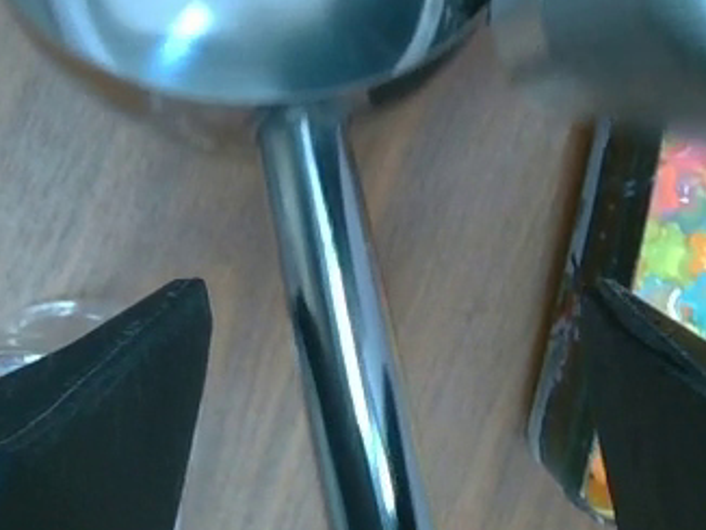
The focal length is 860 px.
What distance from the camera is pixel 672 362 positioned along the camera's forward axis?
10.2cm

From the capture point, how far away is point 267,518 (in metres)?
0.319

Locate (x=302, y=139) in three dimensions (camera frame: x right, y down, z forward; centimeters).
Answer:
(-0.9, -2.4, 15.9)

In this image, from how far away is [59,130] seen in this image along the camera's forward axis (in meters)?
0.295

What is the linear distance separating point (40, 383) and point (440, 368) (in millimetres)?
230

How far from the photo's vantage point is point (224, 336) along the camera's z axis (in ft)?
1.014

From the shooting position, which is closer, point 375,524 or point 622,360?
point 622,360

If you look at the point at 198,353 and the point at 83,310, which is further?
the point at 83,310

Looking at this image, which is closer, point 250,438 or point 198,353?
point 198,353

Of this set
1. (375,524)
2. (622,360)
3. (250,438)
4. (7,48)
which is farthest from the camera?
(250,438)

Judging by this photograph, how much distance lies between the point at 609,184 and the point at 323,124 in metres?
0.158

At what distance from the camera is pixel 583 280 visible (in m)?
0.298

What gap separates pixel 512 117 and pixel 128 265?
0.147 meters

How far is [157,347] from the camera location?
12.0 cm

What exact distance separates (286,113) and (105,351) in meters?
0.067

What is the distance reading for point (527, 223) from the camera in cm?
31.6

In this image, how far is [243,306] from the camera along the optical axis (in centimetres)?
30.8

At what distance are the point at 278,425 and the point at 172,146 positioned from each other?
107 mm

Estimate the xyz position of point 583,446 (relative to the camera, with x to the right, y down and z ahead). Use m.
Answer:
(0.074, 0.058, 0.275)

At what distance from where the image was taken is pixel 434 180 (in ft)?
1.017

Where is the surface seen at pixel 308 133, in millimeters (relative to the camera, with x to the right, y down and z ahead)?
(-8, -25, 160)

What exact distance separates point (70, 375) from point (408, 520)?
0.215 ft

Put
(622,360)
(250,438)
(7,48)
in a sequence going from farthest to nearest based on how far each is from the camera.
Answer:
(250,438)
(7,48)
(622,360)
